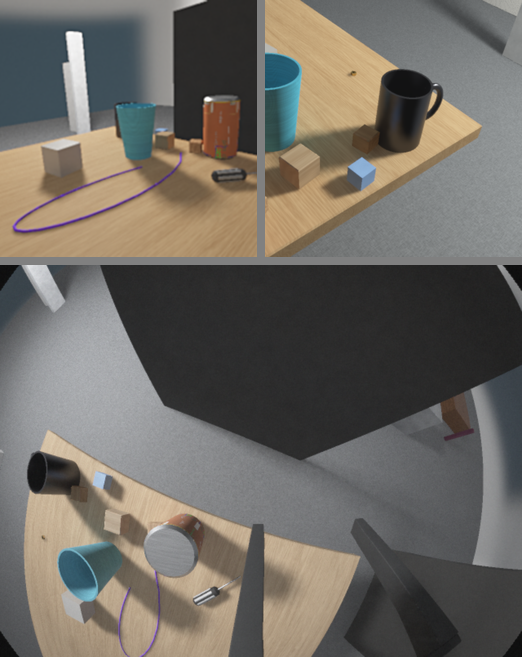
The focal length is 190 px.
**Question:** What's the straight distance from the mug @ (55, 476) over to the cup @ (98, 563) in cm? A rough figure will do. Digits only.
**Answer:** 16

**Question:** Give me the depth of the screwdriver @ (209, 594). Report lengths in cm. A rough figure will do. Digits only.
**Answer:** 27

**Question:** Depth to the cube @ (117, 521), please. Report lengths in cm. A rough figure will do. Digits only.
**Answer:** 24

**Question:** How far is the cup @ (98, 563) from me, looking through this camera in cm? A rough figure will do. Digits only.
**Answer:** 18

